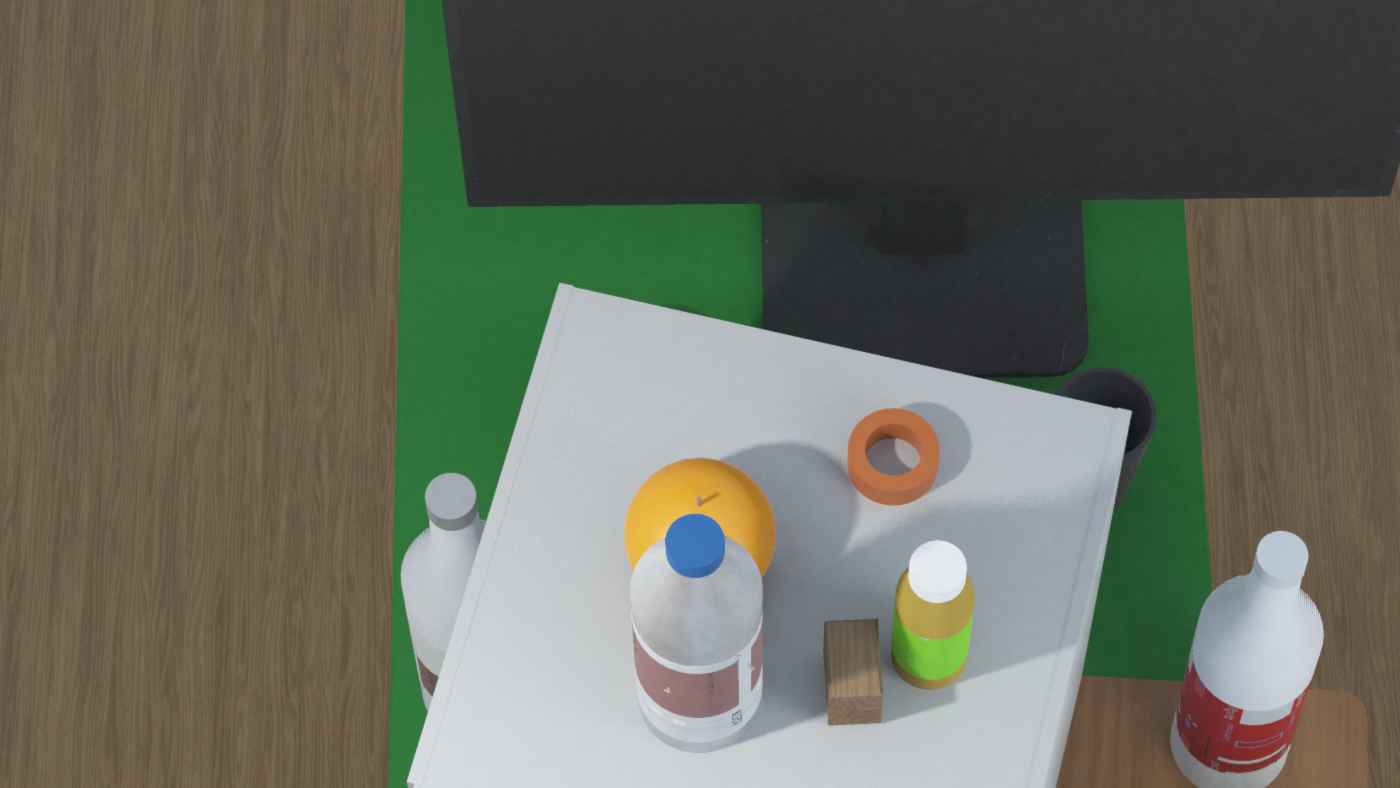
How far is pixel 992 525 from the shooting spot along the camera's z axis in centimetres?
231.9

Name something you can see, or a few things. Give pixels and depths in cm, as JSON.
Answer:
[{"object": "bottle", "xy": [1248, 672], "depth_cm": 250.2}]

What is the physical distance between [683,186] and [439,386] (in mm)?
226

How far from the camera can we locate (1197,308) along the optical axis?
3834 mm

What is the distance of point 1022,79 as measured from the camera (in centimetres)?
261.0

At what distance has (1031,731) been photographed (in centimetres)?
226.5

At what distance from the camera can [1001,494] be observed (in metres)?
2.327

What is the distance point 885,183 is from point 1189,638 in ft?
1.176

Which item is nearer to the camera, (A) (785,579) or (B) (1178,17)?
(A) (785,579)

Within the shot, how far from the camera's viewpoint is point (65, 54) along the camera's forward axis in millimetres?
3966

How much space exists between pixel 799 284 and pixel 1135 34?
368 mm

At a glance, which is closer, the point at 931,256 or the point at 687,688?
the point at 687,688

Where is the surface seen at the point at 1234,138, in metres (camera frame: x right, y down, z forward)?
(0.344, -0.164, 2.680)

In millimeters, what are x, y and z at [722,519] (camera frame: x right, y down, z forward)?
(12, 68, 2241)

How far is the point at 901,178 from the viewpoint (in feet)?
8.938

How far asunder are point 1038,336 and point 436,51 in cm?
47.5

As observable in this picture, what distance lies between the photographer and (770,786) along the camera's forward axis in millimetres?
2253

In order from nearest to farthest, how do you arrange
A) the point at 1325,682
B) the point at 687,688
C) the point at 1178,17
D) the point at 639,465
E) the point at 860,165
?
1. the point at 687,688
2. the point at 639,465
3. the point at 1178,17
4. the point at 860,165
5. the point at 1325,682
